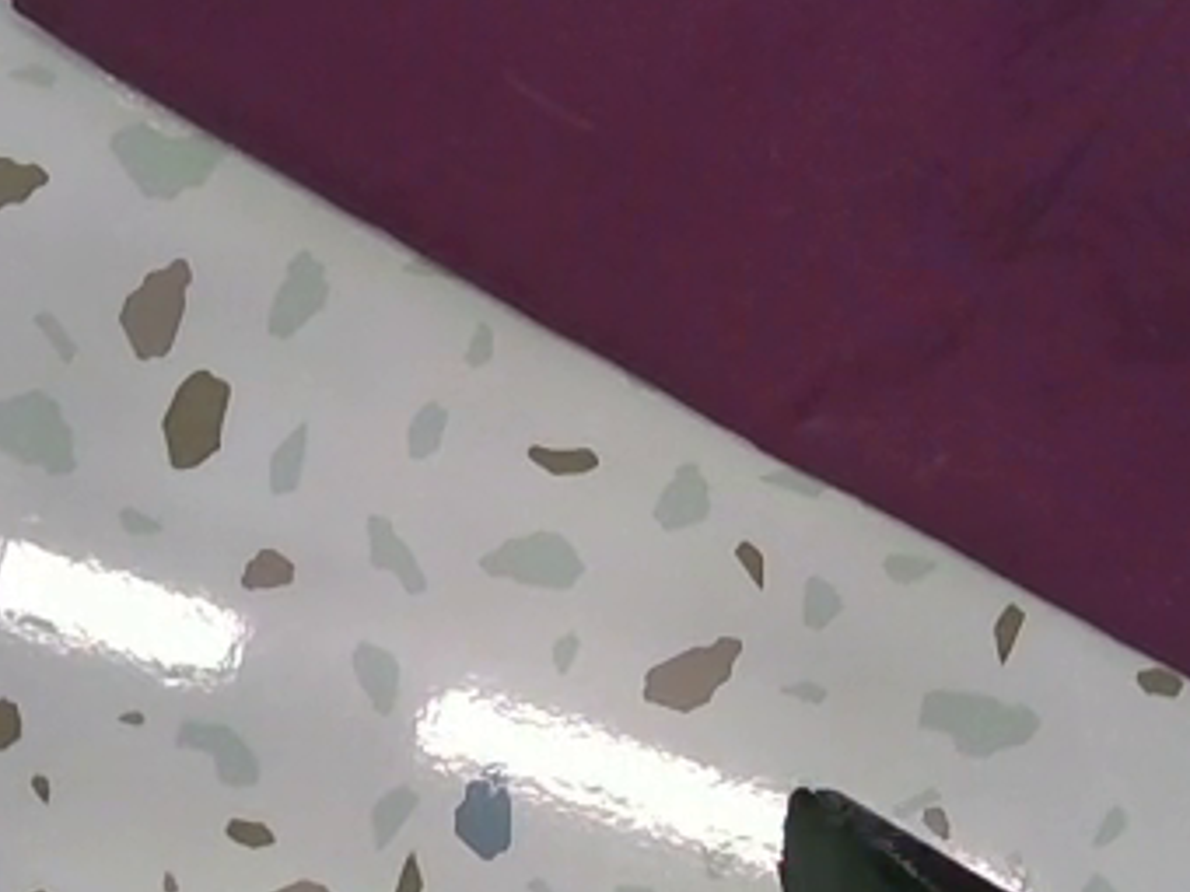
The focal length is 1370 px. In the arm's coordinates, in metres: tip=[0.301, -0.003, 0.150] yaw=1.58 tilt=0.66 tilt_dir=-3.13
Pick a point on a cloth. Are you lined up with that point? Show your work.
Cloth: at (1041, 131)
Going straight down, the gripper lands at: (412, 583)
Gap right in the picture ≈ 0.123 m
Gap up in the picture ≈ 0.090 m
Picture right, in the arm's axes = (cos(yaw), sin(yaw)) = (cos(1.58), sin(1.58)) = (-0.009, 1.000)
Picture up, in the arm's axes = (-sin(yaw), cos(yaw)) = (-1.000, -0.009)
Move = gap right * picture right + gap up * picture up = 0.123 * (-0.009, 1.000) + 0.090 * (-1.000, -0.009) = (-0.091, 0.122) m
Goal = tip + move = (0.301, -0.003) + (-0.091, 0.122) = (0.210, 0.119) m
Length of the move = sqrt((-0.091)^2 + 0.122^2) = 0.152 m
Lined up (within 0.02 m)? 0.152 >= 0.02, so no
